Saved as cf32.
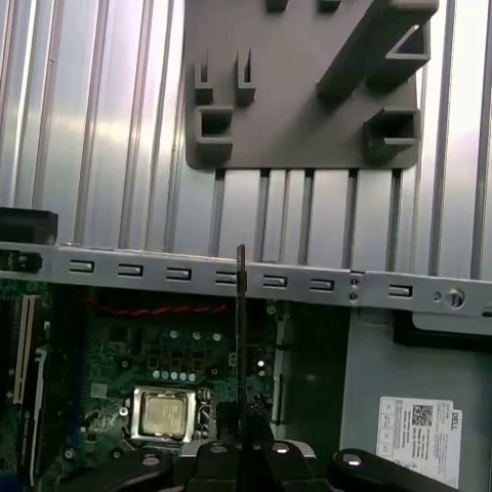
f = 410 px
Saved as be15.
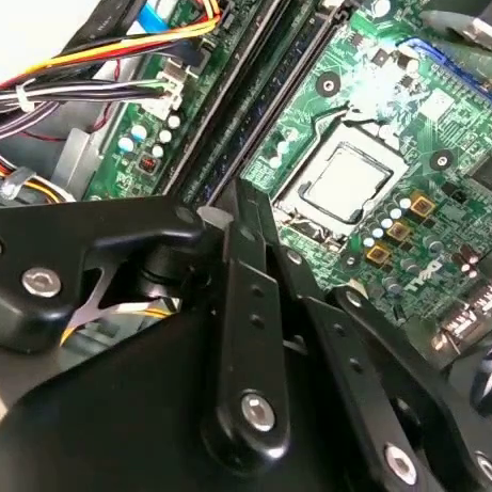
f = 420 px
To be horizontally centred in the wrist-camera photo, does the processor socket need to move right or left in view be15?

left

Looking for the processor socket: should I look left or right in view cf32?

left

